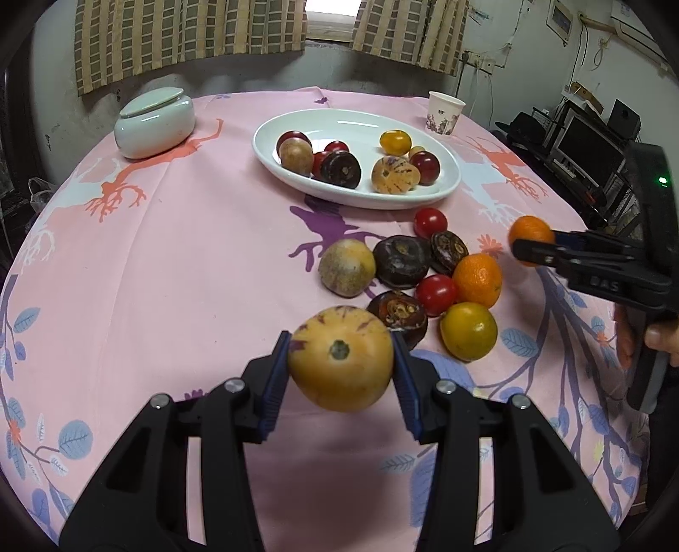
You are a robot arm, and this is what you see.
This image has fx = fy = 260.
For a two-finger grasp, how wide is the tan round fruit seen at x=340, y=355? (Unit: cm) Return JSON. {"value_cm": 4.3}
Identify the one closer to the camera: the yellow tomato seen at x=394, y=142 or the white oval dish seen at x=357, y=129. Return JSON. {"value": "yellow tomato"}
